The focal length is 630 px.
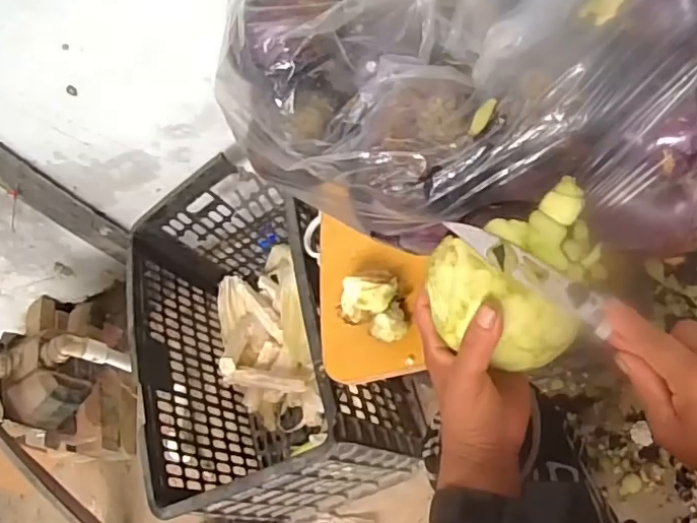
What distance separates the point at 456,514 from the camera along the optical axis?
363mm

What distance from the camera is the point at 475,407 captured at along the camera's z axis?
1.245ft

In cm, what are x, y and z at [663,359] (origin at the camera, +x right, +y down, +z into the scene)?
(16.6, 5.4, 29.9)

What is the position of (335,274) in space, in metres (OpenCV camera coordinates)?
(-0.015, 0.015, 0.715)

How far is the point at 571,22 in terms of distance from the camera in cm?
37.3

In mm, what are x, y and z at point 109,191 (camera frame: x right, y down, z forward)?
(-468, -126, 1120)

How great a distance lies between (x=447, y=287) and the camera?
0.391 m

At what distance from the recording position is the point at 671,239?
0.460 metres

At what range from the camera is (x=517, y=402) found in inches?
16.02

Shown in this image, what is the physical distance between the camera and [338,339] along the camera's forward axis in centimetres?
68.2

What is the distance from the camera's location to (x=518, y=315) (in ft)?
1.221

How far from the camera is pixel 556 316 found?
0.374 m
